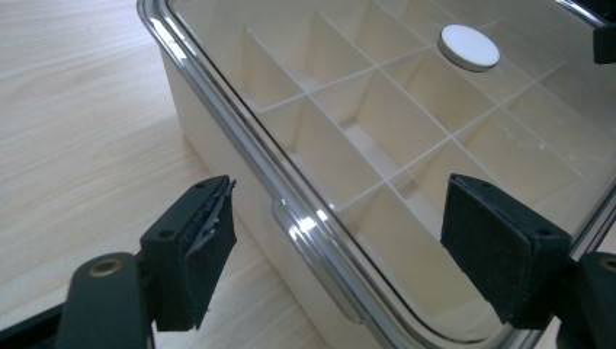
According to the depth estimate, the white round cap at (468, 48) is 17.4 cm from the camera.
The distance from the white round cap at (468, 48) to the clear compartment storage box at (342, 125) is 9.2 cm.
